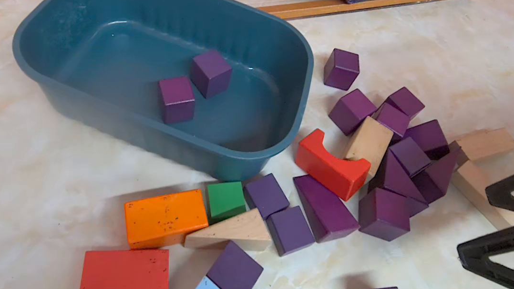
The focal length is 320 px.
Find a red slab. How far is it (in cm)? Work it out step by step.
Position in the image: (122, 275)
Edge pixels: (82, 276), (168, 274)
Size in the image = √((168 − 82)² + (276 − 274)²) = 86 px
Actual size ≈ 5.9 cm
Distance = focal length × actual size ÷ size in the image = 320 × 5.9 ÷ 86 = 22.0 cm
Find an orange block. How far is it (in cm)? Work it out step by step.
Position in the image: (163, 217)
Edge pixels: (126, 228), (206, 213)
Size in the image = √((206 − 126)² + (228 − 213)²) = 81 px
Actual size ≈ 5.8 cm
Distance = focal length × actual size ÷ size in the image = 320 × 5.8 ÷ 81 = 22.9 cm
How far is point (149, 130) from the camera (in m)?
0.248
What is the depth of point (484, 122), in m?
0.379
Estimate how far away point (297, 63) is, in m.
0.314
